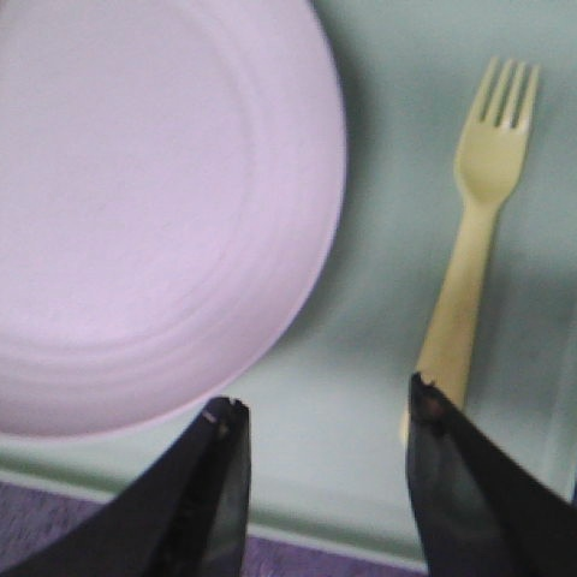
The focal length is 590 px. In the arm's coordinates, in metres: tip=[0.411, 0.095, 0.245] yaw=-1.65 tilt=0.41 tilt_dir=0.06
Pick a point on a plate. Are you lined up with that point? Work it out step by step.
Plate: pixel (140, 155)
Where the gripper would land: (345, 367)
Gap right in the image: about -0.080 m
Gap up in the image: about 0.088 m
Image right, in the arm's axes = (cos(yaw), sin(yaw)) = (cos(-1.65), sin(-1.65)) = (-0.079, -0.997)
Image up, in the arm's axes = (-sin(yaw), cos(yaw)) = (0.997, -0.079)
Move = gap right * image right + gap up * image up = -0.080 * (-0.079, -0.997) + 0.088 * (0.997, -0.079) = (0.094, 0.073) m
Target = tip + move = (0.411, 0.095) + (0.094, 0.073) = (0.505, 0.168) m
Distance to move = sqrt(0.094^2 + 0.073^2) = 0.119 m
Lined up (within 0.02 m)? 0.119 >= 0.02, so no
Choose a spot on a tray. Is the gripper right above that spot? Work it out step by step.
Tray: pixel (323, 396)
Where the gripper would land: (345, 367)
Gap right in the image: about -0.009 m
Gap up in the image: about -0.011 m
Image right, in the arm's axes = (cos(yaw), sin(yaw)) = (cos(-1.65), sin(-1.65)) = (-0.079, -0.997)
Image up, in the arm's axes = (-sin(yaw), cos(yaw)) = (0.997, -0.079)
Move = gap right * image right + gap up * image up = -0.009 * (-0.079, -0.997) + (-0.011) * (0.997, -0.079) = (-0.010, 0.010) m
Target = tip + move = (0.411, 0.095) + (-0.010, 0.010) = (0.401, 0.105) m
Distance to move = sqrt((-0.010)^2 + 0.010^2) = 0.014 m
Lined up (within 0.02 m)? 0.014 < 0.02, so yes
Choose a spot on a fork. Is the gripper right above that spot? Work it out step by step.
Fork: pixel (498, 126)
Where the gripper would land: (345, 367)
Gap right in the image: about 0.063 m
Gap up in the image: about 0.094 m
Image right, in the arm's axes = (cos(yaw), sin(yaw)) = (cos(-1.65), sin(-1.65)) = (-0.079, -0.997)
Image up, in the arm's axes = (-sin(yaw), cos(yaw)) = (0.997, -0.079)
Move = gap right * image right + gap up * image up = 0.063 * (-0.079, -0.997) + 0.094 * (0.997, -0.079) = (0.089, -0.070) m
Target = tip + move = (0.411, 0.095) + (0.089, -0.070) = (0.500, 0.025) m
Distance to move = sqrt(0.089^2 + (-0.070)^2) = 0.113 m
Lined up (within 0.02 m)? 0.113 >= 0.02, so no
